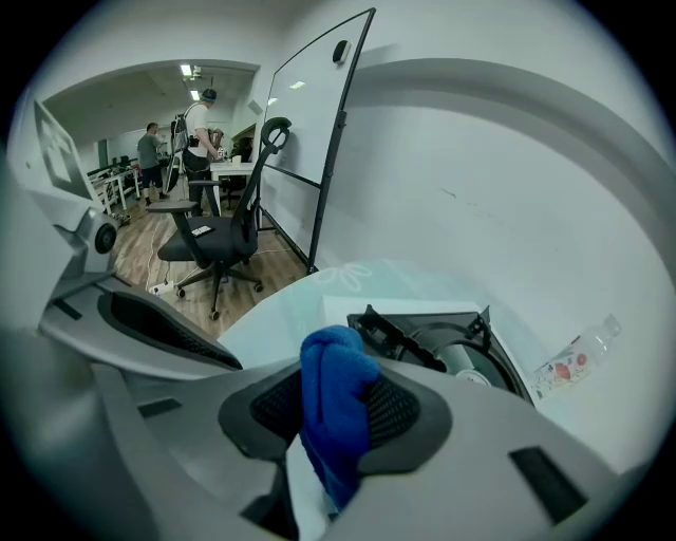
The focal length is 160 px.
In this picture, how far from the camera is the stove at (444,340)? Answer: roughly 0.138 m
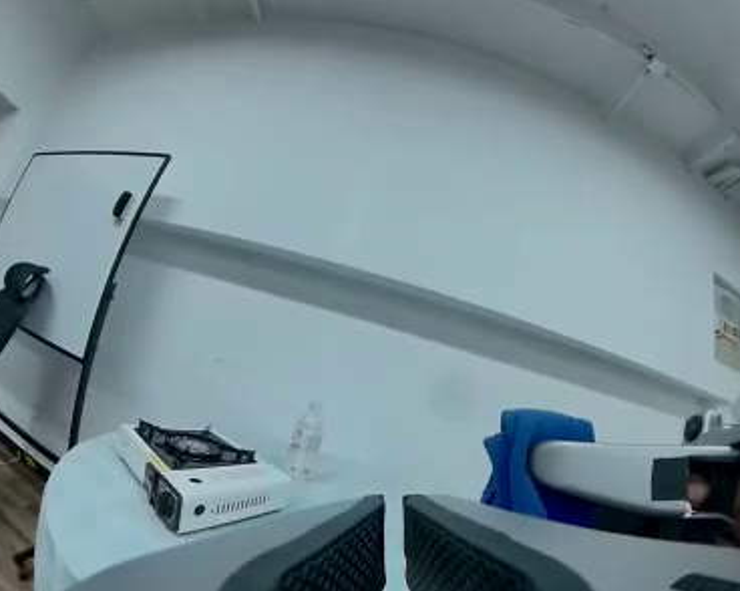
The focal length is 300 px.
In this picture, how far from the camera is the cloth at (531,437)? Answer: roughly 0.134 m
